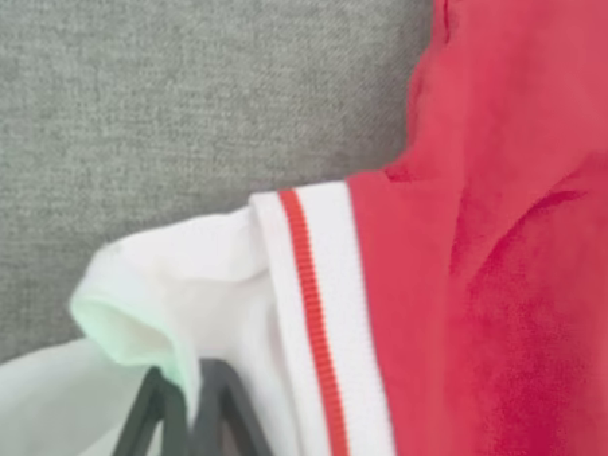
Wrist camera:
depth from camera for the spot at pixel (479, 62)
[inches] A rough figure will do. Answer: 6 in, roughly.
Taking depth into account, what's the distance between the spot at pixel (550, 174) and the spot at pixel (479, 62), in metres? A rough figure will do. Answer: Approximately 0.03 m.
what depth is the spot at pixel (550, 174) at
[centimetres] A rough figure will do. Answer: Roughly 14 cm from the viewpoint.
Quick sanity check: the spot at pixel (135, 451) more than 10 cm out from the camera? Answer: no
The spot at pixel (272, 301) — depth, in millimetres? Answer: Close to 102 mm.
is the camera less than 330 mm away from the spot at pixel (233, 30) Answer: yes
